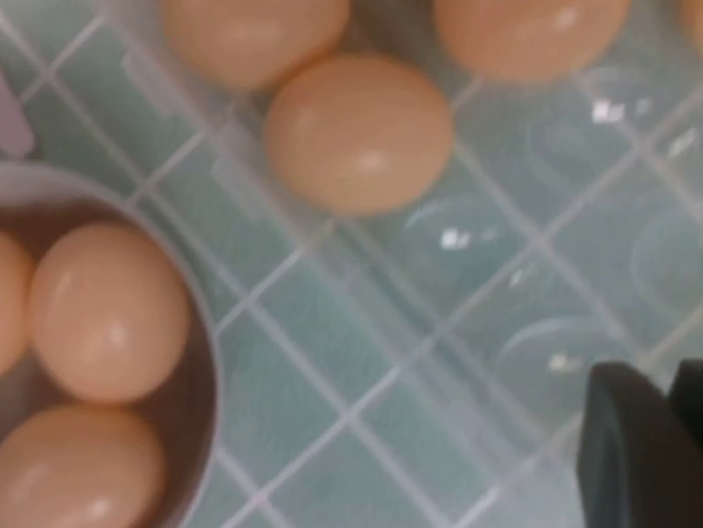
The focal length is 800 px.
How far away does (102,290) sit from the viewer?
214mm

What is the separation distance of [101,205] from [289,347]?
0.074 metres

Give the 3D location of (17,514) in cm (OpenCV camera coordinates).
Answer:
(-9.1, 6.8, 22.0)

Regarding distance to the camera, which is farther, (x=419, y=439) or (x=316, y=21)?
(x=419, y=439)

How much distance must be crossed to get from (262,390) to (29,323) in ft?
0.243

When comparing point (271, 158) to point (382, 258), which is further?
point (382, 258)

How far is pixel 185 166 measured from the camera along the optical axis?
0.255 meters

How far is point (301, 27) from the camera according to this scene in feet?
0.722

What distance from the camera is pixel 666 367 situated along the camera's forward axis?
0.248m

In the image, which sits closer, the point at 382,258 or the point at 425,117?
the point at 425,117

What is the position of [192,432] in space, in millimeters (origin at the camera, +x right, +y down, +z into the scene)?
(-47, 50, 237)

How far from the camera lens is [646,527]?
0.235 feet

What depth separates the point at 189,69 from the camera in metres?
0.254

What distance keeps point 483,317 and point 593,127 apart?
0.222ft

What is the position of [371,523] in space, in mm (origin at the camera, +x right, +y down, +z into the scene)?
(6, 84, 259)

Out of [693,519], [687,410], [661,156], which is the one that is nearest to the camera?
[693,519]

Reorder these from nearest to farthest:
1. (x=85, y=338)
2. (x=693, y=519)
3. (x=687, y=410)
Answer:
(x=693, y=519)
(x=687, y=410)
(x=85, y=338)

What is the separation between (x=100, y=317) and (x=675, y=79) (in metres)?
0.182

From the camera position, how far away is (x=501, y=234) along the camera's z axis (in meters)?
0.252

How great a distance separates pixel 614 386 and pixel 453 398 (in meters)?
0.153

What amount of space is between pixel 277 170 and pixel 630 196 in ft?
0.357

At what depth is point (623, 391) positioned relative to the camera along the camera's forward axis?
103mm

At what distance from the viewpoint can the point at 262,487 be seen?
260mm
